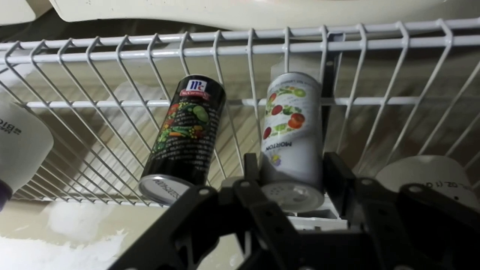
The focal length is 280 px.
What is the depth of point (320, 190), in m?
0.151
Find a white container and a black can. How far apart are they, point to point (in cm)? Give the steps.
White container: pixel (290, 168), depth ≈ 15.3 cm
Black can: pixel (177, 166), depth ≈ 16.5 cm
Difference in the image plane ≈ 6.6 cm
Depth difference = 16.5 - 15.3 = 1.2 cm
Straight-line distance = √(difference in the image plane² + depth difference²) = √(6.6² + 1.2²) = 6.7 cm
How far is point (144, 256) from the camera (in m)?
0.083
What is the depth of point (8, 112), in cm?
25.3
